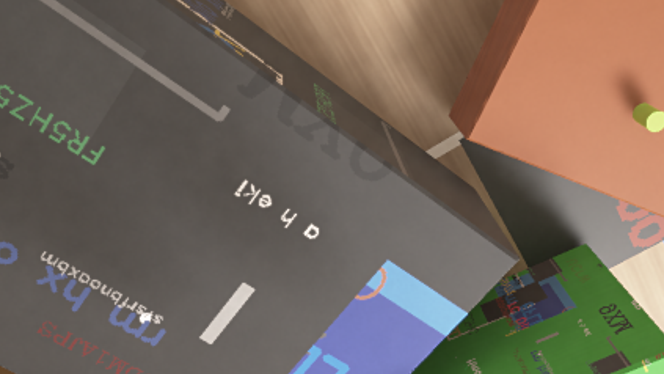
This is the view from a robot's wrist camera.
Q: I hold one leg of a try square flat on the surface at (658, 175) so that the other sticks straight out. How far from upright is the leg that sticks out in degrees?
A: 0 degrees
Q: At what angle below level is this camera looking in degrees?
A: 68 degrees
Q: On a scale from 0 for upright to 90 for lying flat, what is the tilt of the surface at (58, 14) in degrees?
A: 90 degrees
